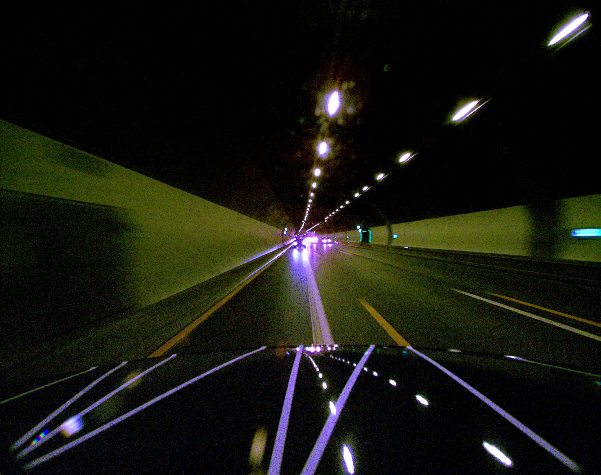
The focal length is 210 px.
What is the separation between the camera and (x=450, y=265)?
32.4 feet

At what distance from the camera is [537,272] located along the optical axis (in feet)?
22.3

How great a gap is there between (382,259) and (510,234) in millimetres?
8257

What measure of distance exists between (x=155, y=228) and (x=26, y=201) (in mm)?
2578

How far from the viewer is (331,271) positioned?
9552 mm

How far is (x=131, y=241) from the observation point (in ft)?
15.3

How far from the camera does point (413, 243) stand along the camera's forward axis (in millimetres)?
24839

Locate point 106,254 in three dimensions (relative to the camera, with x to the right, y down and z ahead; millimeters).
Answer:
(-3749, 273, 4053)

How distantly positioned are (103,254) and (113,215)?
2.60 feet

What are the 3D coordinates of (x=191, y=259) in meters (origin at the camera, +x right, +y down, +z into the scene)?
(-3.68, 0.66, 7.07)

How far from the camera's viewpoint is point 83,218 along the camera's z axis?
3.64m

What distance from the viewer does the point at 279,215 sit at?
85.8 ft

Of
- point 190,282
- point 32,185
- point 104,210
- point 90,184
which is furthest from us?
point 190,282

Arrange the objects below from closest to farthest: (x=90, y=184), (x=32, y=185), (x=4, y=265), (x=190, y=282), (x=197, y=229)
(x=4, y=265) < (x=32, y=185) < (x=90, y=184) < (x=190, y=282) < (x=197, y=229)

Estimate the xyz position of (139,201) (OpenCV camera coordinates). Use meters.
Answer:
(-3.72, -0.89, 4.83)

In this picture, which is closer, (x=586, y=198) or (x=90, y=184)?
(x=90, y=184)

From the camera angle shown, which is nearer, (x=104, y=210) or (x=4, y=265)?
(x=4, y=265)

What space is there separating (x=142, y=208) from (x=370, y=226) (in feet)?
127

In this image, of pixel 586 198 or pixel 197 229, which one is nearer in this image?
pixel 197 229

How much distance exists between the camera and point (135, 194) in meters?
4.70

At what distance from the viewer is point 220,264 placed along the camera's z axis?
30.4 ft

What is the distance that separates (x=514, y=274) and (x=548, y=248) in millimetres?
6790

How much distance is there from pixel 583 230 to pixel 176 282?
17.1 metres
